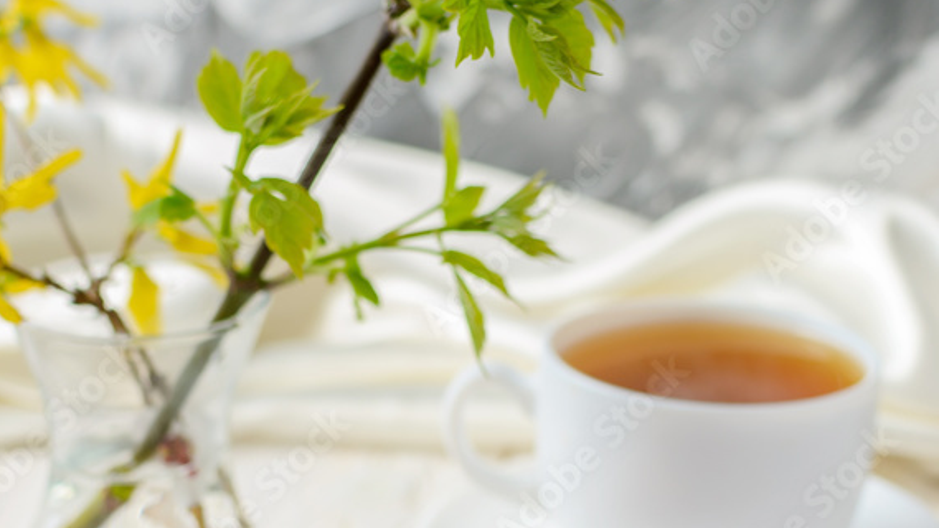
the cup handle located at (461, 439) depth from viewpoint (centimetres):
62.9
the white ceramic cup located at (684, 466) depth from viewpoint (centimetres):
56.6
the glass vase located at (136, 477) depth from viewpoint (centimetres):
55.5
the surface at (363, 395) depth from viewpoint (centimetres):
75.3
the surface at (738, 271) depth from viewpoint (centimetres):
75.8
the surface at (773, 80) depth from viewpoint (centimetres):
83.6
